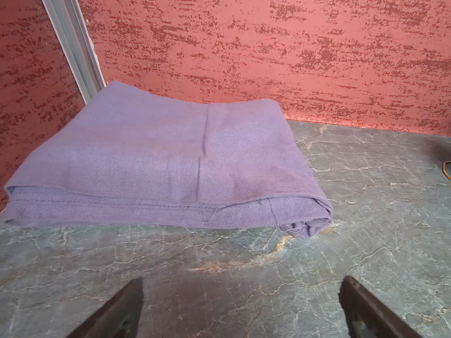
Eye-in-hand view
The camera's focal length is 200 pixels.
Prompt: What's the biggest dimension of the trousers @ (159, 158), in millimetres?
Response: 328 mm.

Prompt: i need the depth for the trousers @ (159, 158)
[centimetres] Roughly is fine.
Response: 23 cm.

